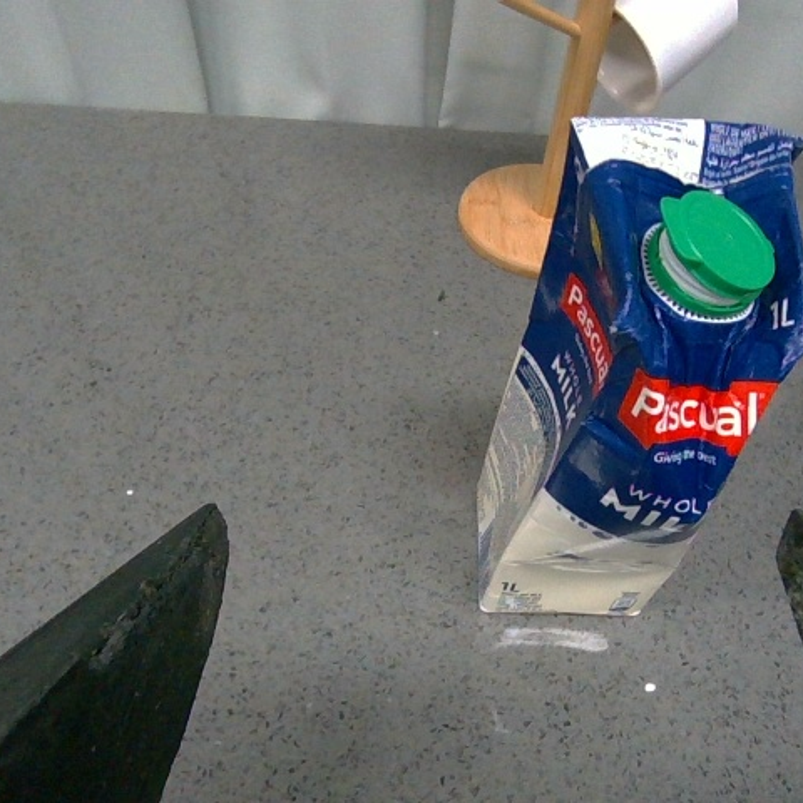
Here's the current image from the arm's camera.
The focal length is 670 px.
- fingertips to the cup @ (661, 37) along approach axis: 14 in
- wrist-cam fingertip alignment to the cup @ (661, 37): 5 in to the right, 2 in up
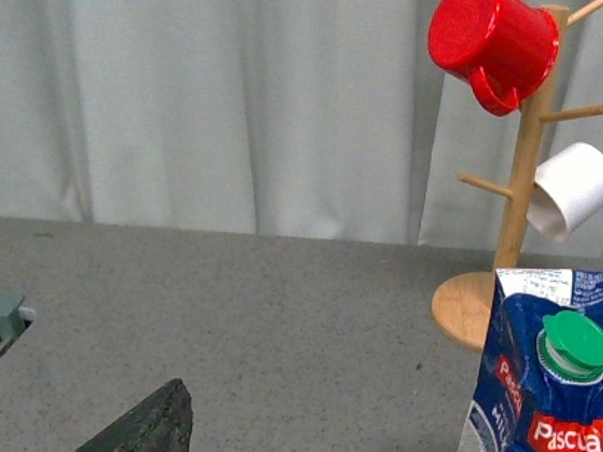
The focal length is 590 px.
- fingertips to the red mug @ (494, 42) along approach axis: 14 in
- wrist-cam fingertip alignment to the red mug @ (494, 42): 3 in to the right, 1 in up
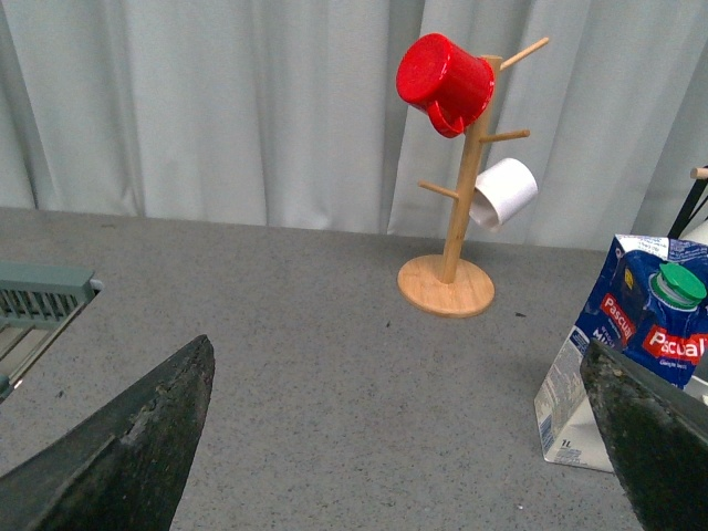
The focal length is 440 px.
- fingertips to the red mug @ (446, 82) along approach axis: 14 in
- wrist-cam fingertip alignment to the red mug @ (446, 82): 3 in to the right, 1 in up
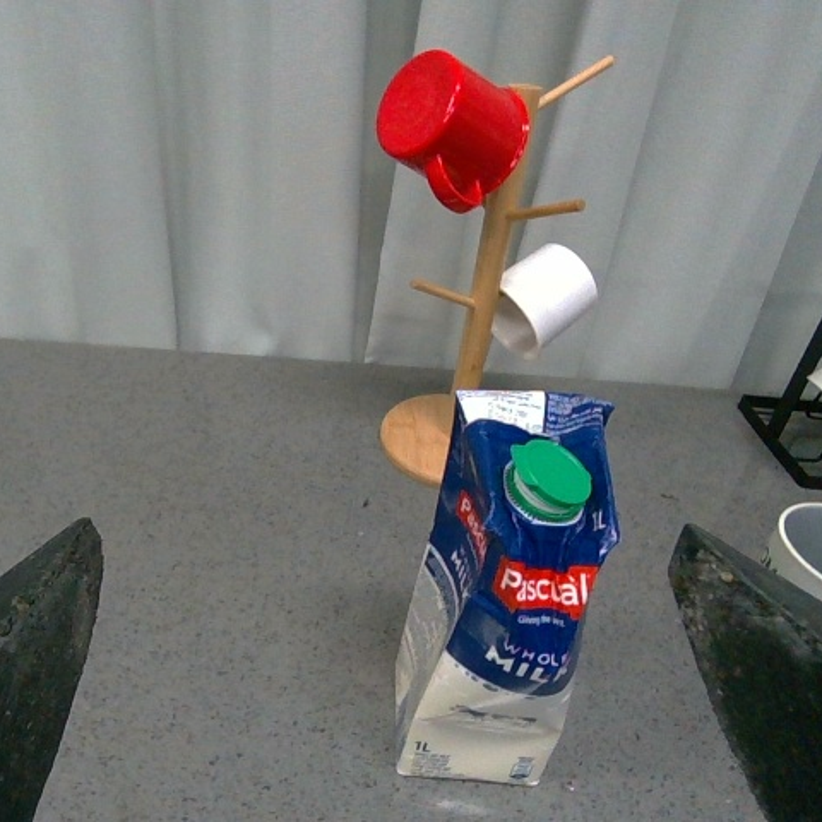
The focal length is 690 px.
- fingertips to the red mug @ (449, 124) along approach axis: 14 in
